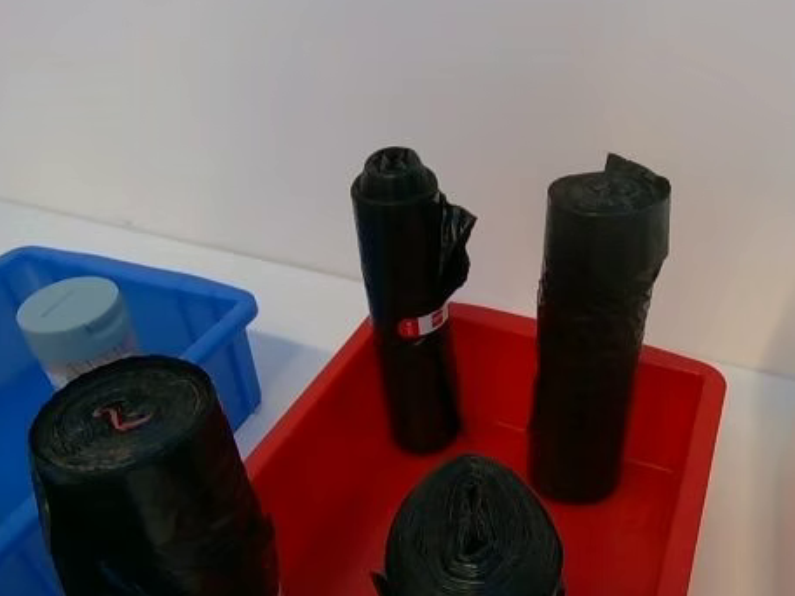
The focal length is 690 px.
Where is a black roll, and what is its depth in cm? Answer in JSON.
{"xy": [605, 215], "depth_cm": 24.7}
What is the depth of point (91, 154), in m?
0.55
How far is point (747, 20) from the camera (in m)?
0.32
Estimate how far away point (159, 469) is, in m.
0.16
